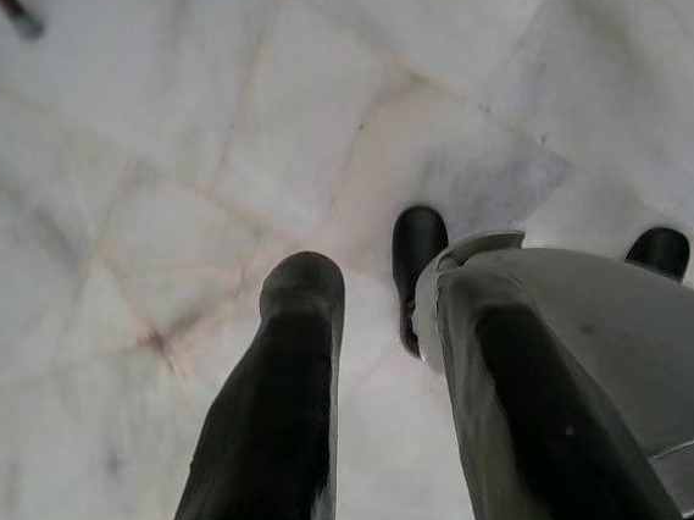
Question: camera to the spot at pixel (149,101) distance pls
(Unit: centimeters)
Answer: It's roughly 59.2 centimeters from the lens.

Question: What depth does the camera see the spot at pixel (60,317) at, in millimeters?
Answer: 662 millimeters, roughly.

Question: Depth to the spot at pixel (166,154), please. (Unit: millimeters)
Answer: Around 604 millimeters.

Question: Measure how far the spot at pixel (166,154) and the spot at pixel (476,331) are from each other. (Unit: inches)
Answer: I get 23.5 inches.

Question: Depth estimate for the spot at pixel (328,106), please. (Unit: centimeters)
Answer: Roughly 58.1 centimeters from the viewpoint.

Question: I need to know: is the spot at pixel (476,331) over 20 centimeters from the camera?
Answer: no

